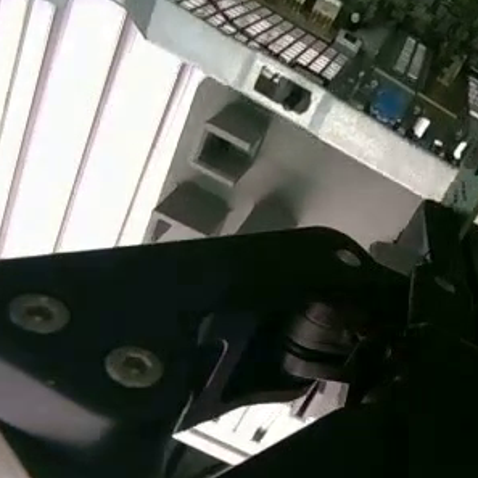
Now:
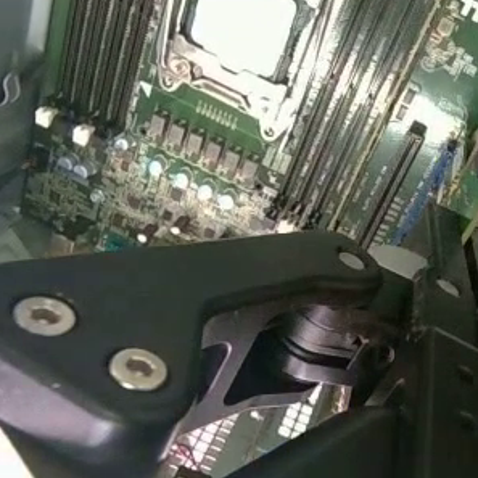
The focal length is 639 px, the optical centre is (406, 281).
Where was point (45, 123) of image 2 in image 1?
out of view
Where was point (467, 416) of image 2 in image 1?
on the gripper
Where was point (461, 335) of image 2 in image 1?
on the gripper
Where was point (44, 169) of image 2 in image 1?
out of view
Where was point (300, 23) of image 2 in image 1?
out of view
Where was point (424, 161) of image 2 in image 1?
out of view
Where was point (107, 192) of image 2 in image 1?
out of view
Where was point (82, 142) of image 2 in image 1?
out of view
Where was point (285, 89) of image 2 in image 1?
out of view
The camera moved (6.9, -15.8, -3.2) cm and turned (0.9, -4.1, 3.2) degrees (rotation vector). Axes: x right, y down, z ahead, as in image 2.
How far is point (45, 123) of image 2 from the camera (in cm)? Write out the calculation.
In image 1: out of view, so can't triangulate
Depth by eye ≈ 32.0 cm
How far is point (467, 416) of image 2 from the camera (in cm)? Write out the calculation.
In image 1: it moves with the camera, so can't triangulate
Depth by eye ≈ 8.4 cm
